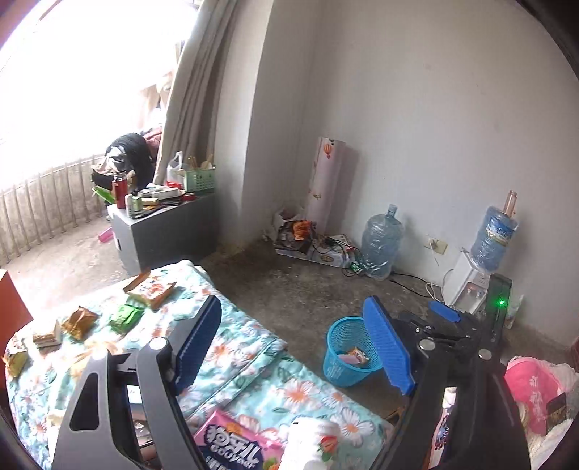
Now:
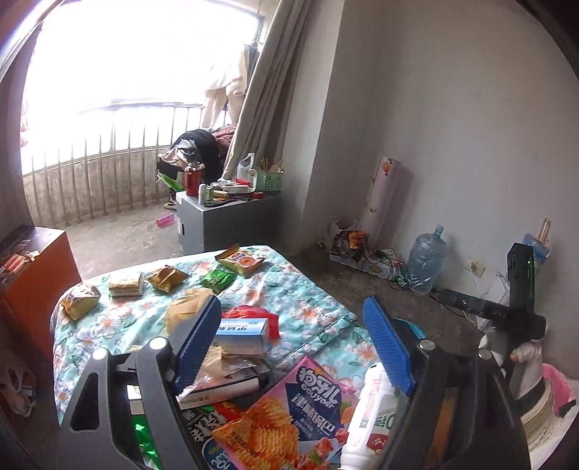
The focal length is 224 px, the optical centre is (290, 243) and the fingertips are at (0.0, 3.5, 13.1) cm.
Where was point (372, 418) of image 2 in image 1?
out of view
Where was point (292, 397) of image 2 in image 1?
[204, 458]
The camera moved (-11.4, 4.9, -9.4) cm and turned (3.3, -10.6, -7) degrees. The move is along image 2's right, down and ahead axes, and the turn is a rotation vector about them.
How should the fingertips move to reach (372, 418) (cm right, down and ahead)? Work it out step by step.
In image 1: out of view, so can't triangulate
Depth ≈ 21.2 cm
Right of the camera ≈ 10.9 cm
Down from the camera ≈ 22.9 cm
From the fingertips = (right, down, depth) − fingertips = (10.9, 22.9, 21.2) − (0.0, 3.5, 13.1) = (10.9, 19.4, 8.1) cm
Between the fingers? no
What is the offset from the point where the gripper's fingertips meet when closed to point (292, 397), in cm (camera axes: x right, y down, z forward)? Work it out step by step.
In image 1: (204, 458)
Lens distortion: too large to triangulate
Depth ≈ 25.4 cm
Right of the camera ≈ 0.4 cm
Down from the camera ≈ 21.0 cm
From the fingertips = (right, down, depth) − fingertips = (0.4, 21.0, 25.4) − (0.0, 3.5, 13.1) = (0.4, 17.5, 12.3) cm
Between the fingers? no
